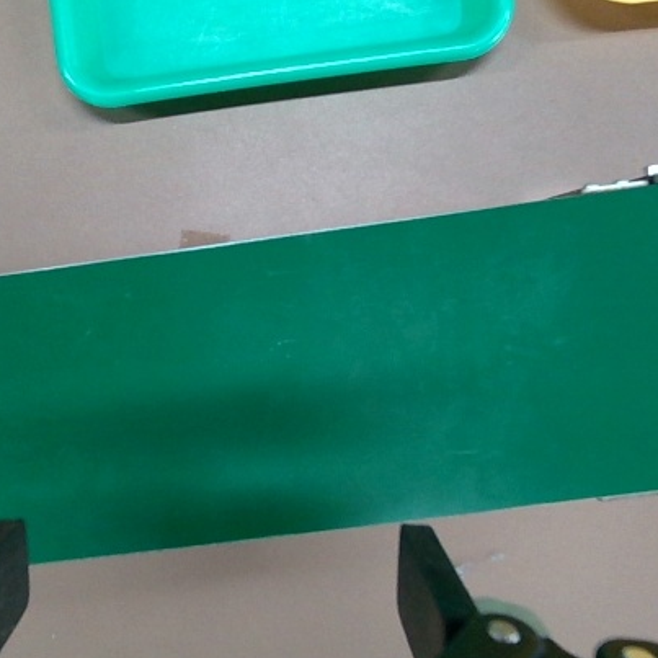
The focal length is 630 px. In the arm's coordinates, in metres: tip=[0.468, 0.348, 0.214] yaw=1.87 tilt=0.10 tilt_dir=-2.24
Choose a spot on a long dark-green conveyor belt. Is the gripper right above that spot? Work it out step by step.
Long dark-green conveyor belt: at (544, 351)
Spot straight below the gripper: (253, 420)
Offset right in the image ~ 0.142 m
Offset up in the image ~ 0.033 m
Image right, in the arm's axes = (cos(yaw), sin(yaw)) = (cos(1.87), sin(1.87)) = (-0.295, 0.956)
Image up, in the arm's axes = (-sin(yaw), cos(yaw)) = (-0.956, -0.295)
Move = offset right * image right + offset up * image up = 0.142 * (-0.295, 0.956) + 0.033 * (-0.956, -0.295) = (-0.073, 0.126) m
New position = tip + move = (0.468, 0.348) + (-0.073, 0.126) = (0.395, 0.474) m
Distance to move = sqrt((-0.073)**2 + 0.126**2) = 0.146 m
Lined up (within 0.02 m)? 0.146 >= 0.02, so no
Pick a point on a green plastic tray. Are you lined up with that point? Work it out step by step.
Green plastic tray: at (175, 5)
Spot straight below the gripper: (253, 420)
Offset right in the image ~ -0.048 m
Offset up in the image ~ 0.232 m
Image right, in the arm's axes = (cos(yaw), sin(yaw)) = (cos(1.87), sin(1.87)) = (-0.295, 0.956)
Image up, in the arm's axes = (-sin(yaw), cos(yaw)) = (-0.956, -0.295)
Move = offset right * image right + offset up * image up = -0.048 * (-0.295, 0.956) + 0.232 * (-0.956, -0.295) = (-0.208, -0.114) m
New position = tip + move = (0.468, 0.348) + (-0.208, -0.114) = (0.260, 0.234) m
Distance to move = sqrt((-0.208)**2 + (-0.114)**2) = 0.237 m
Lined up (within 0.02 m)? 0.237 >= 0.02, so no
